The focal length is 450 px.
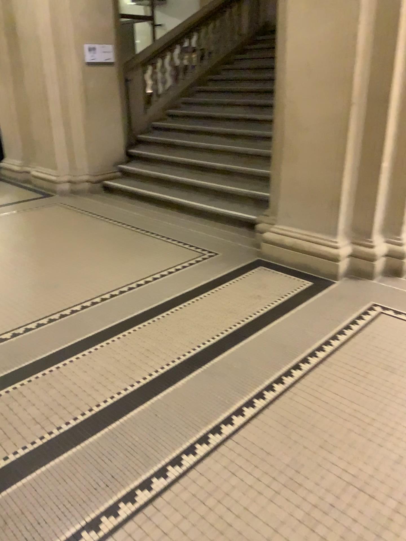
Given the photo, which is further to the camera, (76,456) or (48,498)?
(76,456)

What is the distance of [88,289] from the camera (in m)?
3.32

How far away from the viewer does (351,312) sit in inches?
115

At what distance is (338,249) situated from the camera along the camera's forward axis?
3.39m

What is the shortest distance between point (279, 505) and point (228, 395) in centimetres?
63

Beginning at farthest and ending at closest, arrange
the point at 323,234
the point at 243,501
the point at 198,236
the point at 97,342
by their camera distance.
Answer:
the point at 198,236 → the point at 323,234 → the point at 97,342 → the point at 243,501

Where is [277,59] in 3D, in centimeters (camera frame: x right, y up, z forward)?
(55, 150, 329)

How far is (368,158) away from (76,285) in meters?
2.34

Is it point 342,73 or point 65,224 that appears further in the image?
point 65,224

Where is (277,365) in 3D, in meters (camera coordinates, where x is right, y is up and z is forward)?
(0.40, -0.54, 2.40)

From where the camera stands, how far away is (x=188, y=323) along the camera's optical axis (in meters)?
2.86

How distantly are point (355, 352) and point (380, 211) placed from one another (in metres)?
1.27

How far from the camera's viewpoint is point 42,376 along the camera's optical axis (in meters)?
2.36

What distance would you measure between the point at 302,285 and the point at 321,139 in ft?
3.50

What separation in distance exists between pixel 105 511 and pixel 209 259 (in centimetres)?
245

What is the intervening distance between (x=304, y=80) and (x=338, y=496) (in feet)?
8.73

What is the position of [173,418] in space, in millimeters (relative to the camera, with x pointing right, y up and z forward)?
(-130, -698, 2041)

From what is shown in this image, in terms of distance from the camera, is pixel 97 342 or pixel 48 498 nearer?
pixel 48 498

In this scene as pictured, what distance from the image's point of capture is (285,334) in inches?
107

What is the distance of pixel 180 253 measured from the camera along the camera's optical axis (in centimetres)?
399

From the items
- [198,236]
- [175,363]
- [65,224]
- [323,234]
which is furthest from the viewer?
[65,224]

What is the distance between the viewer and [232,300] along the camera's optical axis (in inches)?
123

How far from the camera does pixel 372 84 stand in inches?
121
